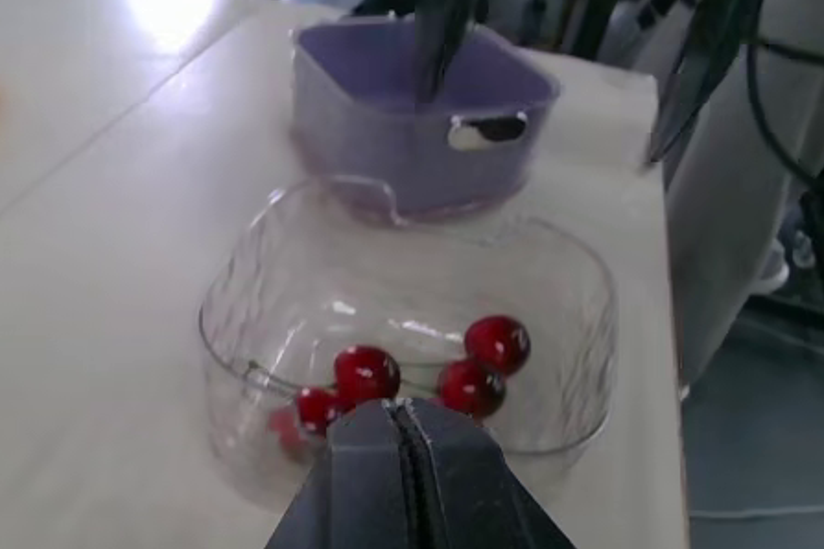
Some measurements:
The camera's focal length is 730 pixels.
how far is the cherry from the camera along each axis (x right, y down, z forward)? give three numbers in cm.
[8.1, -1.3, 34.8]
